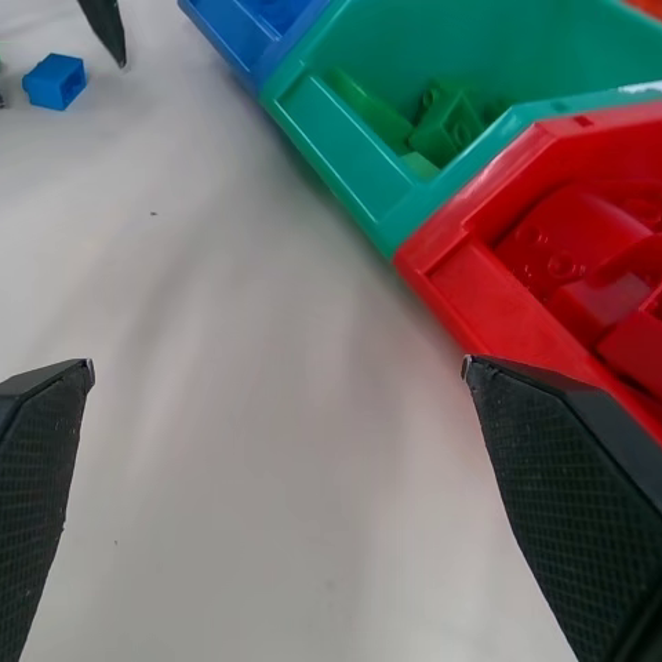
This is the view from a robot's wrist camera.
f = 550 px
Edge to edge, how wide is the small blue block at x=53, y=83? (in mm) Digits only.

26

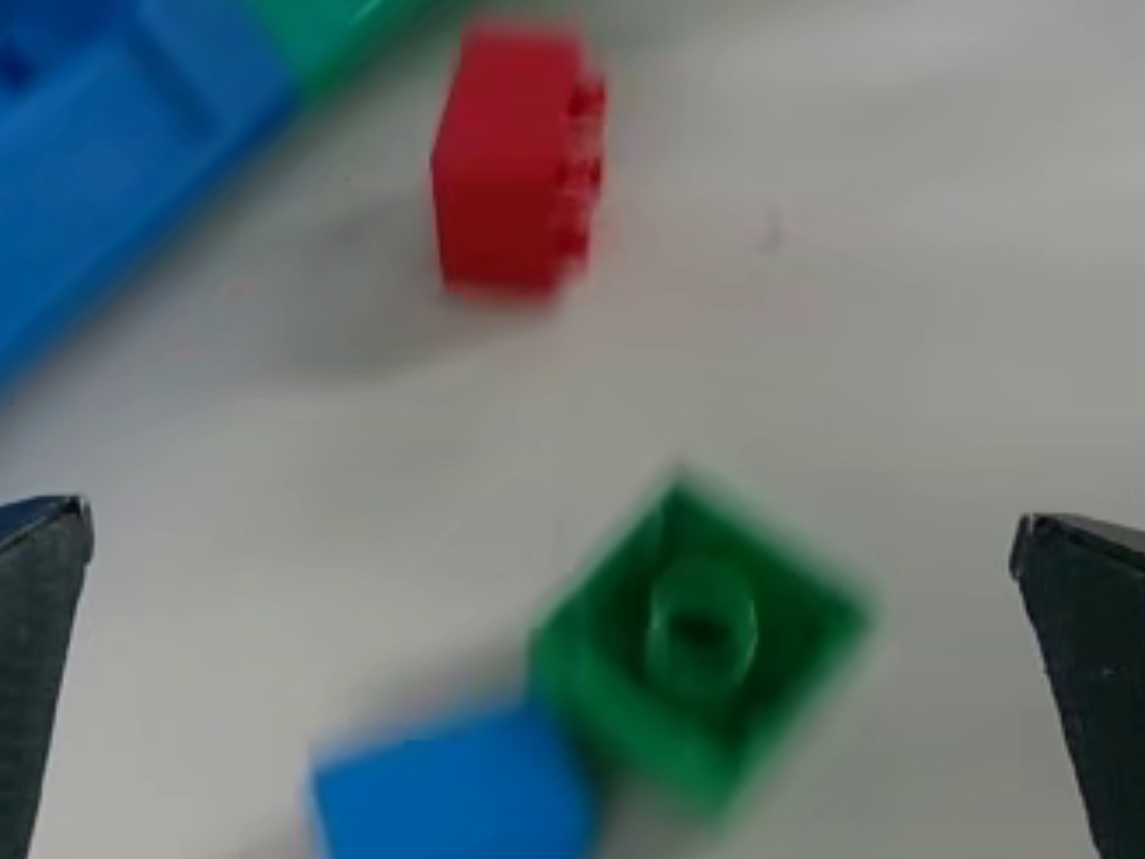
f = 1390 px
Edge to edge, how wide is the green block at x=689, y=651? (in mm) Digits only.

30

